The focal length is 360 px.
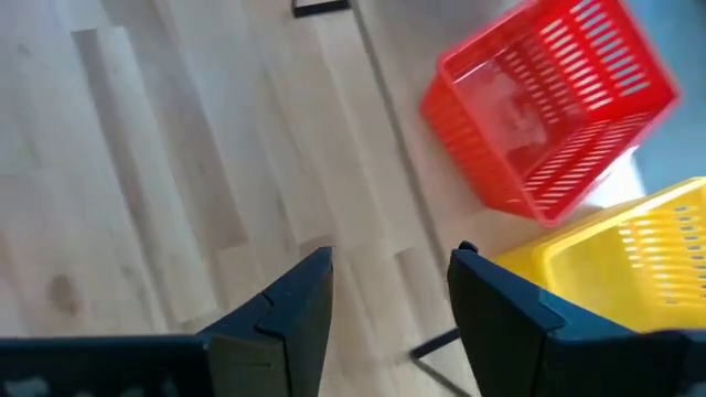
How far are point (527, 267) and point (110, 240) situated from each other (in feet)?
1.086

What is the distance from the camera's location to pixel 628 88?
262mm

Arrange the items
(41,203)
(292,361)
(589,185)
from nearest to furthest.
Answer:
(292,361), (589,185), (41,203)

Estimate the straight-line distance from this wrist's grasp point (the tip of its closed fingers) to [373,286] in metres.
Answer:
0.279

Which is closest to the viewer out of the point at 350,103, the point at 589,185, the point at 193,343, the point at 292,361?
the point at 193,343

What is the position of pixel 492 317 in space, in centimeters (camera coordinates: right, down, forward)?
(3.0, 2.6, 7.7)

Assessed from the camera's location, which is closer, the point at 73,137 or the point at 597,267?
the point at 597,267

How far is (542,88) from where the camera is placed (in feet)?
0.930

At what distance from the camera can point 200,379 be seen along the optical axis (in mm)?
35

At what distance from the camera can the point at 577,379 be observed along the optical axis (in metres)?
0.053

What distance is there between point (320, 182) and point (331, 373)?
19.3cm

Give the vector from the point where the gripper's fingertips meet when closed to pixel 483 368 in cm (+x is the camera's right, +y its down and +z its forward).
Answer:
(1.9, 2.1, -2.7)

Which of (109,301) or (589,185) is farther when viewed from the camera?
(109,301)

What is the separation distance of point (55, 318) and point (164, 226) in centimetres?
10.8

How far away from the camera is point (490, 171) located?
8.42 inches

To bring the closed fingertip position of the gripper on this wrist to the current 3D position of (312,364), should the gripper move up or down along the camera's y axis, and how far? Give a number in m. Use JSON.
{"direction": "down", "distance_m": 0.017}

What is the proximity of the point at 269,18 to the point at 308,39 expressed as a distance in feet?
0.147

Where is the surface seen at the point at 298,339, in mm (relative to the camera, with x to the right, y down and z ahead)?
(-10, 25, 64)

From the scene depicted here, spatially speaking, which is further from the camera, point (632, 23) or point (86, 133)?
point (86, 133)

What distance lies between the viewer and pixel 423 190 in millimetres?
241

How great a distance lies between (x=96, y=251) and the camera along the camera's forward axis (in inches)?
11.99

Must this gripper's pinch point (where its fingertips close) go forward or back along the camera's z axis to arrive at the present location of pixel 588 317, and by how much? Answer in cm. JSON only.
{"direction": "back", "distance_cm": 4.5}

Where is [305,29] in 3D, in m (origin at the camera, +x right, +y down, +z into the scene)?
(-0.056, -0.186, 0.387)

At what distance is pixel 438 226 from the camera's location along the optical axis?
0.786 feet

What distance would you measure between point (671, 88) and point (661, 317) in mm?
169

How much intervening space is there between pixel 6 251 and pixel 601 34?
19.28 inches

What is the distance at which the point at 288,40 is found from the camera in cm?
38.0
